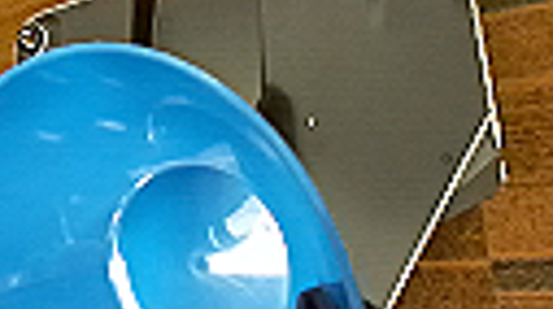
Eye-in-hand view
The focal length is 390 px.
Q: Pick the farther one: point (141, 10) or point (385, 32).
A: point (141, 10)
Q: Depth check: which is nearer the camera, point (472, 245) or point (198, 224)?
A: point (198, 224)
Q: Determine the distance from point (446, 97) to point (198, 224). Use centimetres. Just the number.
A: 28.3
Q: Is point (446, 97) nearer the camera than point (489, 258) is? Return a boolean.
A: True
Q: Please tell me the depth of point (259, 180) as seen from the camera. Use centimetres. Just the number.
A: 16.3
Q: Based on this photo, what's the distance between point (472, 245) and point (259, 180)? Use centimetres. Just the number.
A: 59.3
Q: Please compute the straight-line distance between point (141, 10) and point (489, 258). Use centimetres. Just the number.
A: 66.1
